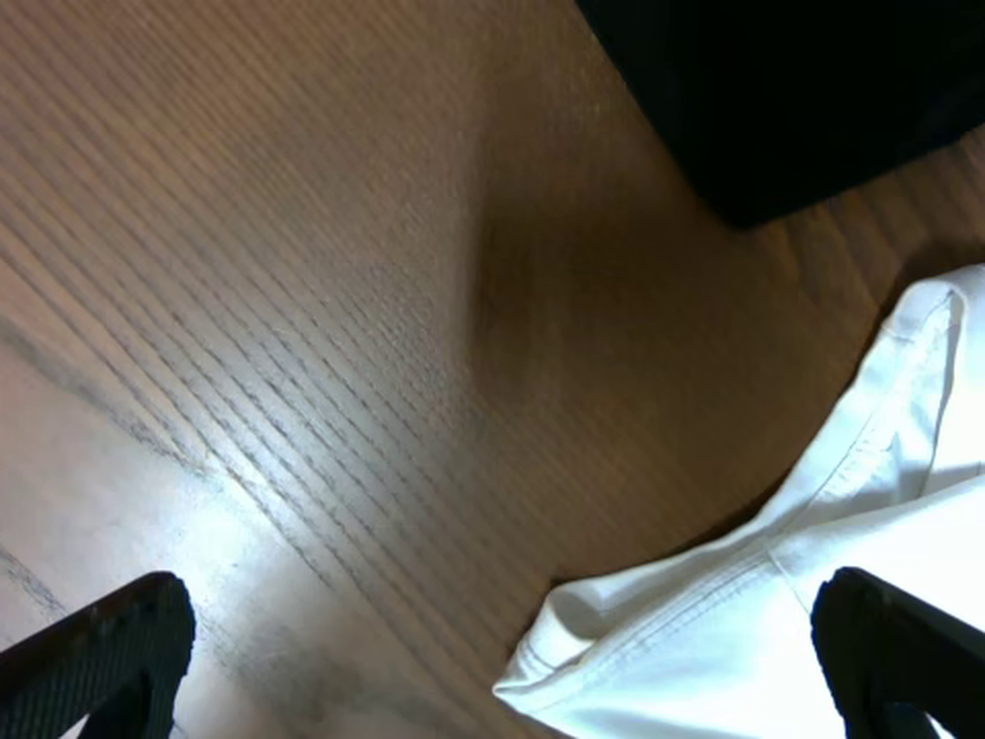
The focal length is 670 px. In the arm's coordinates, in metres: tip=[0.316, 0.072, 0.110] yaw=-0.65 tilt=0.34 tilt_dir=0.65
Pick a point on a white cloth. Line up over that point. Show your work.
White cloth: at (973, 483)
Going straight down, the gripper lands at: (467, 427)
Offset right in the image ≈ 0.167 m
Offset up in the image ≈ -0.018 m
Image right, in the arm's axes = (cos(yaw), sin(yaw)) = (cos(-0.65), sin(-0.65)) = (0.796, -0.605)
Image up, in the arm's axes = (-sin(yaw), cos(yaw)) = (0.605, 0.796)
Move = offset right × image right + offset up × image up = 0.167 × (0.796, -0.605) + (-0.018) × (0.605, 0.796) = (0.122, -0.115) m
Target = tip + move = (0.316, 0.072) + (0.122, -0.115) = (0.438, -0.043) m
Length of the move = √(0.122² + (-0.115)²) = 0.168 m
Lined up to begin with (within 0.02 m)? 0.168 ≥ 0.02, so no
